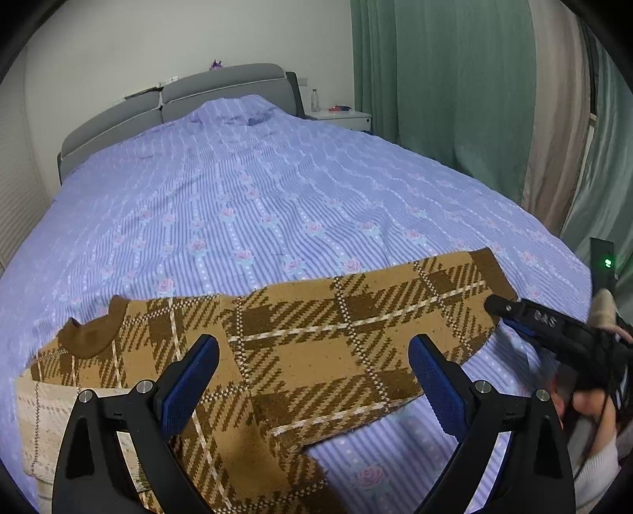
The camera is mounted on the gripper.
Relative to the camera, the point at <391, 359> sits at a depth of 18.1 cm.
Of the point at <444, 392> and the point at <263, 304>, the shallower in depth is the point at <444, 392>.
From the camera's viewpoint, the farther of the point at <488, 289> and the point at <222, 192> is the point at <222, 192>.
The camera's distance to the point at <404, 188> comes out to 38.4 cm.
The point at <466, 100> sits 82.9 cm from the camera.
